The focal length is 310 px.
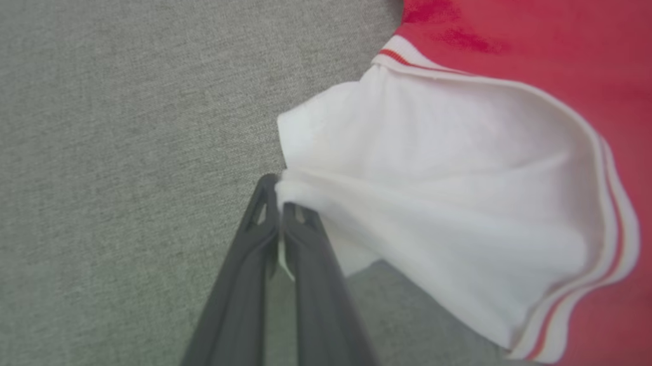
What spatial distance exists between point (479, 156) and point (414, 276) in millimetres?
56

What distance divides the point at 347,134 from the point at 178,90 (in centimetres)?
8.2

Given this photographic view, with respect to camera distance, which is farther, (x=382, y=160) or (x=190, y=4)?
(x=190, y=4)

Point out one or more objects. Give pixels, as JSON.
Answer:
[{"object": "white sleeve", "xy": [433, 194]}]

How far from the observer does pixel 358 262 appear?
12.0cm

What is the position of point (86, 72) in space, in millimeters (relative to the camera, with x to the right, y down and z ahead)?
(-122, -56, 142)

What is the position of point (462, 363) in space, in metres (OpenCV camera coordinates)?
(0.049, 0.065, 0.119)

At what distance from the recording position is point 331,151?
0.127 m

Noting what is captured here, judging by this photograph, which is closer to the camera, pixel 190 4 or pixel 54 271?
pixel 54 271

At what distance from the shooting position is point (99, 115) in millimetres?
135

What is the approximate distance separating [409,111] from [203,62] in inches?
3.90

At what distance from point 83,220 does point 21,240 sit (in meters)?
0.030

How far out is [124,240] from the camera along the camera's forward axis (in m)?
0.121

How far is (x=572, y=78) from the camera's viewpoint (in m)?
0.134

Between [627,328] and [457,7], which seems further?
[457,7]

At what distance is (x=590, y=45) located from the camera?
0.144 m

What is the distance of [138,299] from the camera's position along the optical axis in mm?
117

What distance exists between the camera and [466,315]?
12.1 cm
